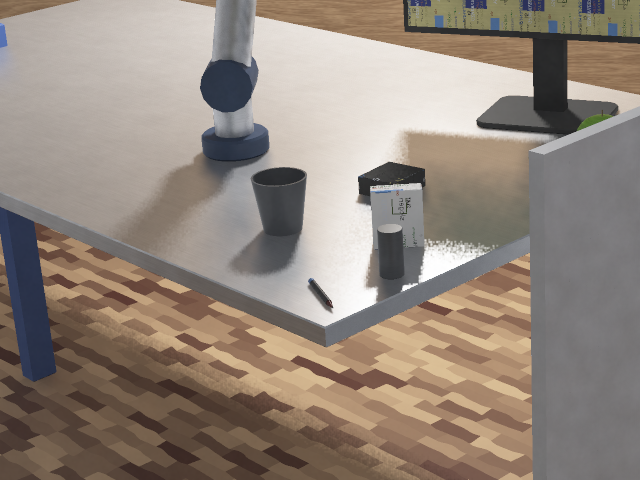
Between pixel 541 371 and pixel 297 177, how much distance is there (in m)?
0.700

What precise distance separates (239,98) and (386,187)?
1.546ft

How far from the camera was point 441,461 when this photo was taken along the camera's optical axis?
3.132 meters

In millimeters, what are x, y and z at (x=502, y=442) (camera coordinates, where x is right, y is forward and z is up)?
(398, 3188, -441)

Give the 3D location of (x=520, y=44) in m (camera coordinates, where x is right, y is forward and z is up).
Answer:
(0.635, 4.635, 0.620)

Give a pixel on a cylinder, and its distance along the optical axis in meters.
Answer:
(390,251), 1.957 meters

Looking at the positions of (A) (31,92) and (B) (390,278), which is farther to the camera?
(A) (31,92)

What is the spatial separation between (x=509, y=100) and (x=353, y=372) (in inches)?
42.80

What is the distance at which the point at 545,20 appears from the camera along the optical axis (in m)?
2.510

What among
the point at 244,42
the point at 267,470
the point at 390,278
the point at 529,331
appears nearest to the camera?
the point at 390,278

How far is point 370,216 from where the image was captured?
2.193 metres

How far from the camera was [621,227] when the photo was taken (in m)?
1.590

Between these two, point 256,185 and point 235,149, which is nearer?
point 256,185

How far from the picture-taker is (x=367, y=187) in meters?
2.269

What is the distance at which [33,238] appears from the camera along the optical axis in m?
3.498

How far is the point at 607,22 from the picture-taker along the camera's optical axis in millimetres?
2464

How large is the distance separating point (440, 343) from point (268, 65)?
0.973m

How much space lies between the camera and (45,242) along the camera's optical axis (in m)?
4.467
